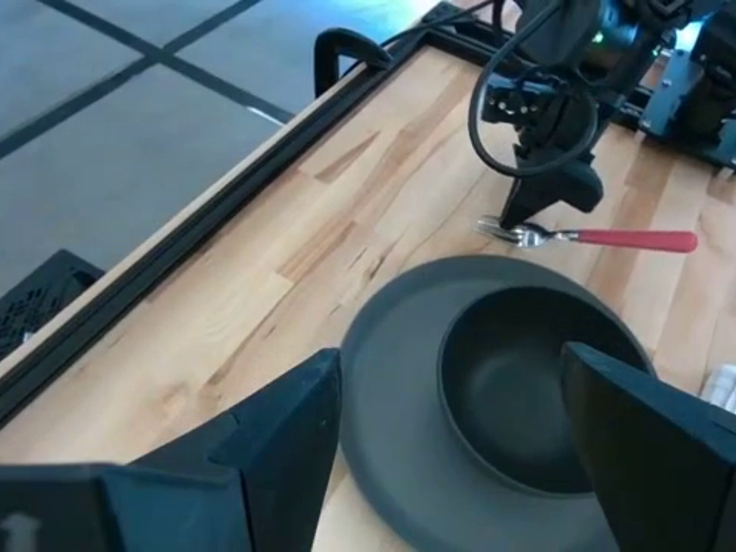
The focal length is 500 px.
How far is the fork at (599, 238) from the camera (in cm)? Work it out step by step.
Physical span ~ 23.1 cm
Opposite edges: (477, 229), (695, 246)
Apparent span = sqrt((695 - 477)**2 + (246 - 229)**2) = 219 px
Depth = focal length * physical span / apparent span = 500 * 23.1 / 219 = 52.7 cm
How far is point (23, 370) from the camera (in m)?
0.366
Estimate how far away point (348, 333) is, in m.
0.406
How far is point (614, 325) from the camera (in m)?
0.357
